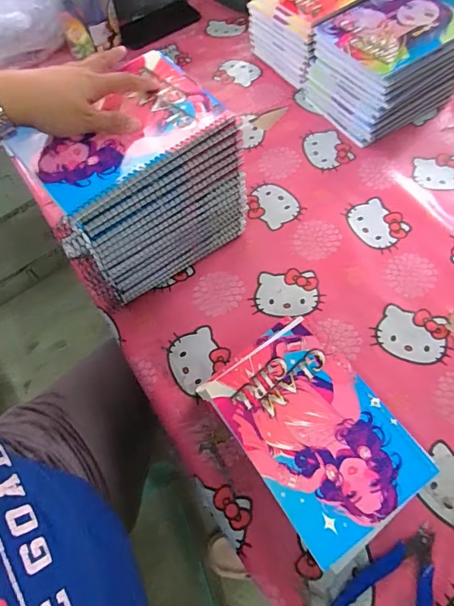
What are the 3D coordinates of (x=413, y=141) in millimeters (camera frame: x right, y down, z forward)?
(295, -256, 643)

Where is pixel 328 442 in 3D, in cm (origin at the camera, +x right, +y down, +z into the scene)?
(10.3, 14.1, 43.4)

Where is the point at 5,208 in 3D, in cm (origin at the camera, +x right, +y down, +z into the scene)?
(-61.0, -26.0, 109.2)

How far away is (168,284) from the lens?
0.559 m

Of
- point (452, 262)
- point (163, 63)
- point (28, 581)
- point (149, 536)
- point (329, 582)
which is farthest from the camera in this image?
point (149, 536)

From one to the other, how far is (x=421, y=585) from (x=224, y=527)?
7.46 inches

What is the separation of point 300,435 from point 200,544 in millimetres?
755

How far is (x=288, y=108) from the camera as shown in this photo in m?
0.689

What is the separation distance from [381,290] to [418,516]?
253 millimetres

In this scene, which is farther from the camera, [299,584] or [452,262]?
[452,262]

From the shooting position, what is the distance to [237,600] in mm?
1006

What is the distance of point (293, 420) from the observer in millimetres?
446

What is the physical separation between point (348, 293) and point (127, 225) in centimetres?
29.5

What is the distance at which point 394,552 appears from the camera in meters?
0.417

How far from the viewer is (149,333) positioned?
0.527 metres

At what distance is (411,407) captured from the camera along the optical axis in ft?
1.574

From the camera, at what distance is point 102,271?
457 mm

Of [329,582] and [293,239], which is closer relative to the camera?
[329,582]

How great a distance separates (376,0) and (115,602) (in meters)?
0.834

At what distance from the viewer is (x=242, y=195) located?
512mm

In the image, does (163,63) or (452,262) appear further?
(452,262)

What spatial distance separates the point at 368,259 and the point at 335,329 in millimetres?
115

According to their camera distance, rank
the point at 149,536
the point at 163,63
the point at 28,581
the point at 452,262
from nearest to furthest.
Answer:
the point at 28,581 < the point at 163,63 < the point at 452,262 < the point at 149,536
